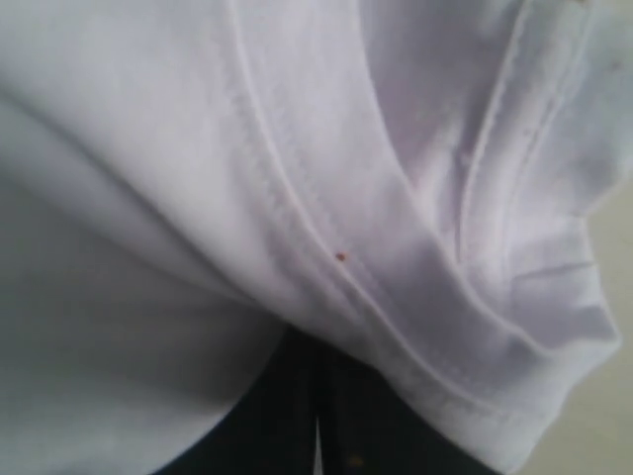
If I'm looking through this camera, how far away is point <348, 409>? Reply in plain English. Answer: Estimated at 3 inches.
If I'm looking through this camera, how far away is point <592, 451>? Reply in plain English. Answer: Estimated at 6 inches.
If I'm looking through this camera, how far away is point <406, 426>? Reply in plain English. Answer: Estimated at 3 inches.
